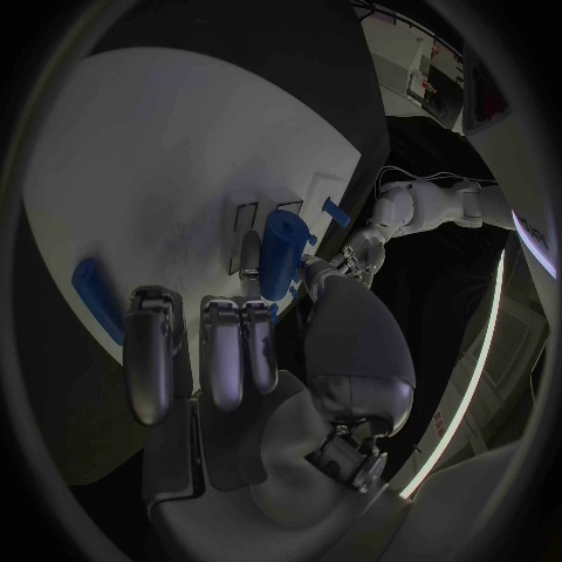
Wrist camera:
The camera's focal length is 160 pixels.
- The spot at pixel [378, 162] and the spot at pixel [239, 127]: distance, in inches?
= 20.7
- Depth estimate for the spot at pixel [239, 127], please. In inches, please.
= 3.0
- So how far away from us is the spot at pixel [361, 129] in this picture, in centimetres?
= 18.6
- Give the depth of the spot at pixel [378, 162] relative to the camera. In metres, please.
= 0.391
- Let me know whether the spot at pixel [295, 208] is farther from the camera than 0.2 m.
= No
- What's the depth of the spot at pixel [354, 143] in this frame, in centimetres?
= 19.7
